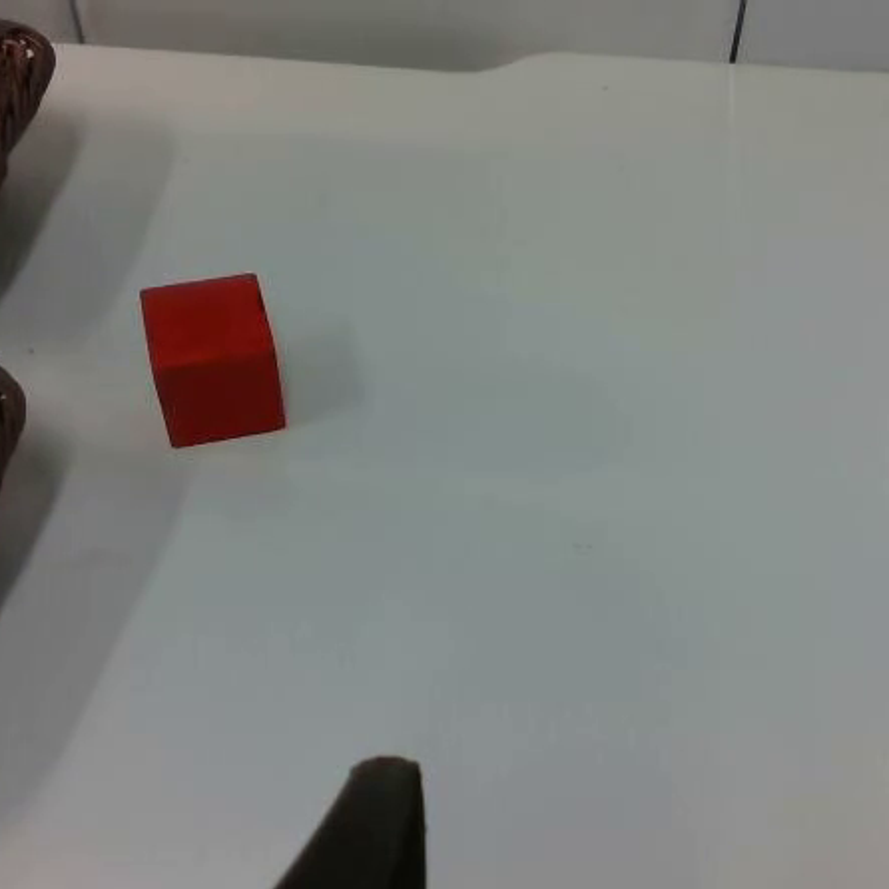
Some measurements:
the red cube at pixel 212,357 real width:
4.9 centimeters
the red cube at pixel 212,357 distance from viewpoint:
48.7 centimeters
